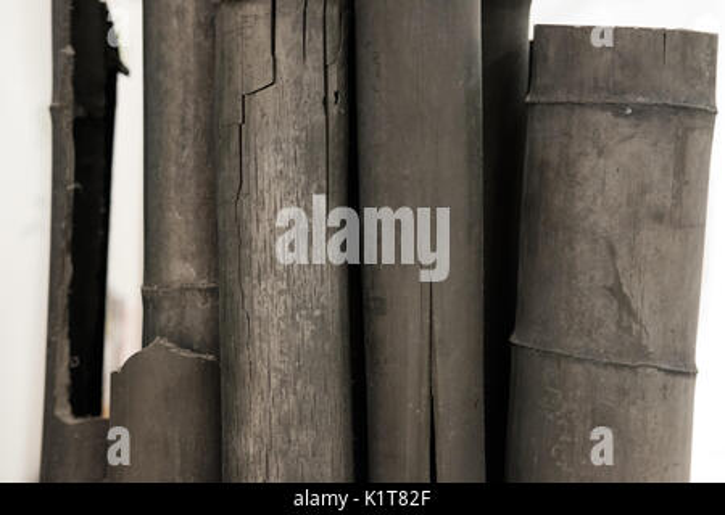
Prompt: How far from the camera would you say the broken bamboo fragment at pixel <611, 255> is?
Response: 51.3 centimetres.

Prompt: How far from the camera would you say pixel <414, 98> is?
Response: 50.7 centimetres.

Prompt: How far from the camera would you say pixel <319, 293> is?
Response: 50.9 centimetres.

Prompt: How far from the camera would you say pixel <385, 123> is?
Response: 51.0 centimetres.

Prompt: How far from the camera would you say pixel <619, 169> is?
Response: 51.1 centimetres.

